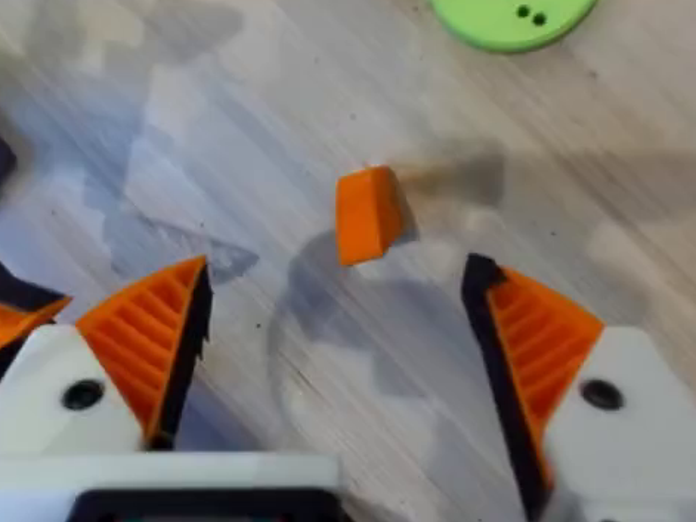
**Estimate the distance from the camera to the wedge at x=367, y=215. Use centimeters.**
24.0 cm.

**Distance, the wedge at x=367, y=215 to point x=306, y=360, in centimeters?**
13.9 cm.

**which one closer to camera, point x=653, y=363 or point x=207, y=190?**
Point x=653, y=363.

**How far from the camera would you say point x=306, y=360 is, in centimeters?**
34.5 cm.

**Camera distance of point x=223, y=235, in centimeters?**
34.1 cm.

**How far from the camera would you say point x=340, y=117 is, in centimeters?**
31.2 cm.

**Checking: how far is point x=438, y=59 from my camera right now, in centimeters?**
29.6 cm.

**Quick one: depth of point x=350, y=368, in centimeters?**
34.0 cm.

